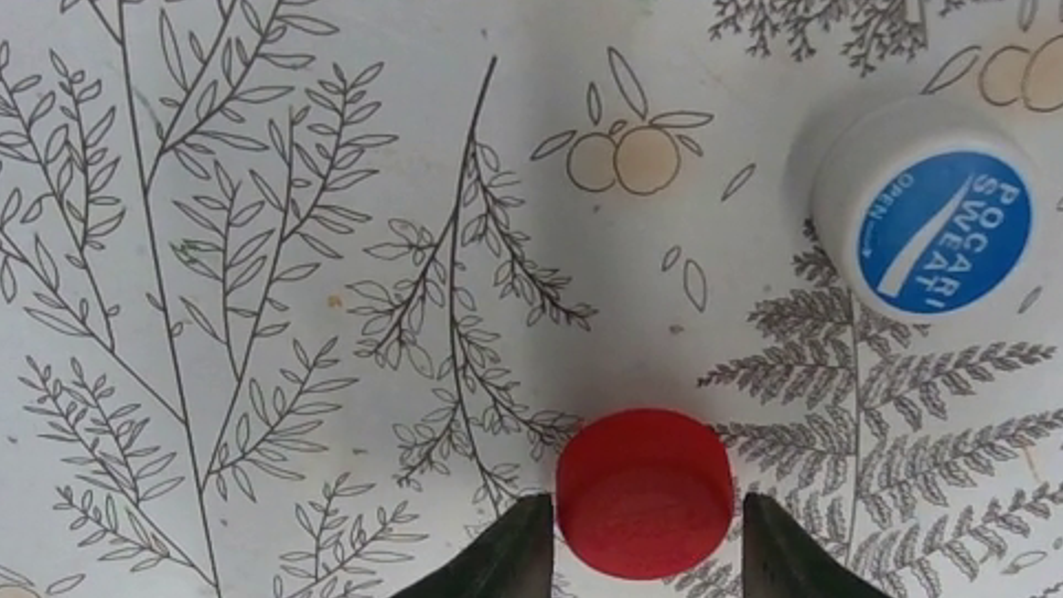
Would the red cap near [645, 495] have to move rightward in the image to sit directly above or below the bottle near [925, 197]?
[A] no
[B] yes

[B]

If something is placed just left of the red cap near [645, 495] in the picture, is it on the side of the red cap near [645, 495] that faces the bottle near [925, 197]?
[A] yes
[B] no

[B]

